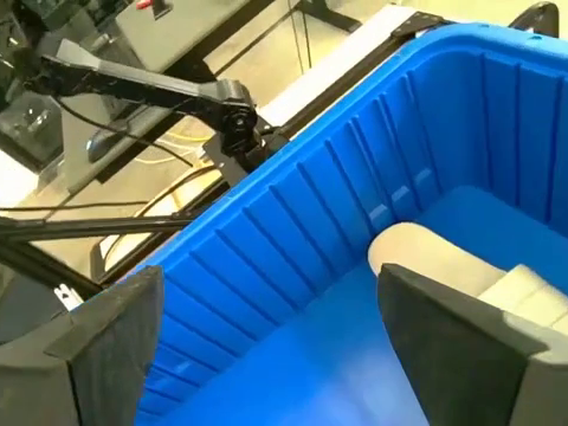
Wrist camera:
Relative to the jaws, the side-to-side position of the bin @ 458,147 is 8.9in to the right.
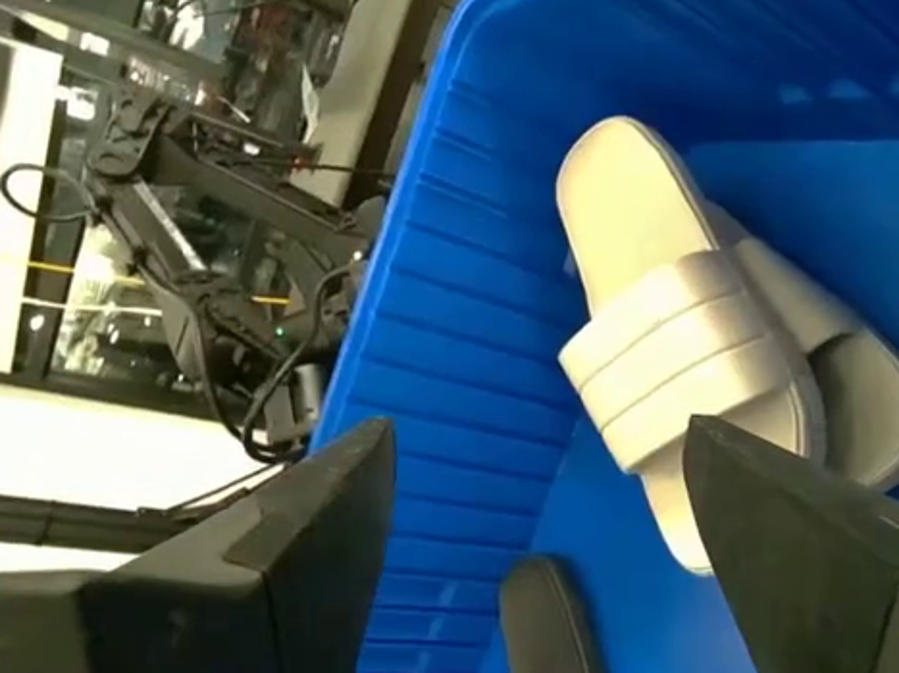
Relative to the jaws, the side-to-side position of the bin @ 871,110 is 7.3in to the right.
